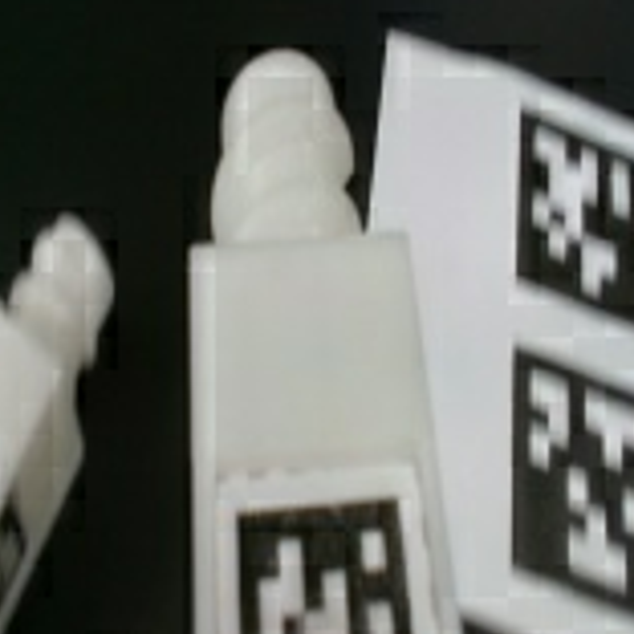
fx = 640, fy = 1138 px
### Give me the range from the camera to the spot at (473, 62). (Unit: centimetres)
It's 25.8 centimetres away.

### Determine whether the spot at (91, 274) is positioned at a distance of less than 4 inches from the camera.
No.

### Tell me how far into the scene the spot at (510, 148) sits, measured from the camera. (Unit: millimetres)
About 247 millimetres.

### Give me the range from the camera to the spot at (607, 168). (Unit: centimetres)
Maybe 25.0 centimetres.

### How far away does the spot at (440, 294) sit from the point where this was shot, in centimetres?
22.2 centimetres or so.

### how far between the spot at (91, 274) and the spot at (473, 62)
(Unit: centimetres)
~15.5 centimetres

